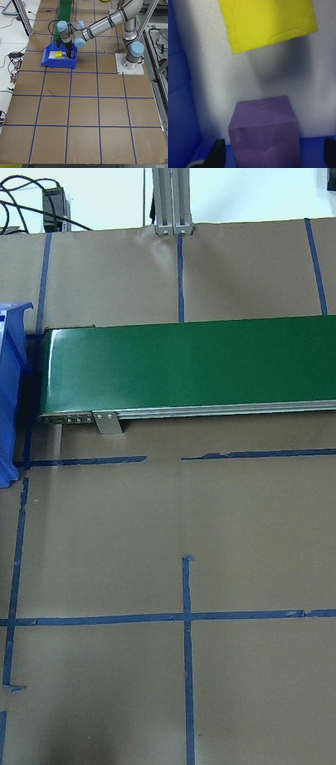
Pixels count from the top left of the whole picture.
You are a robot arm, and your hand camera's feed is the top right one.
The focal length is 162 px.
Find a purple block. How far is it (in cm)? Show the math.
Pixel: (265, 133)
Endpoints: (229, 134), (299, 131)
Span in pixels = sqrt((299 - 229)^2 + (134 - 131)^2) = 70 px
Actual span ≈ 5.9 cm
Depth = focal length * actual span / span in pixels = 162 * 5.9 / 70 = 13.7 cm
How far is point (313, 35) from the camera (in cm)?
16.8
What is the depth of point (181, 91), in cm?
16.5
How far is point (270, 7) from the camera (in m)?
0.103
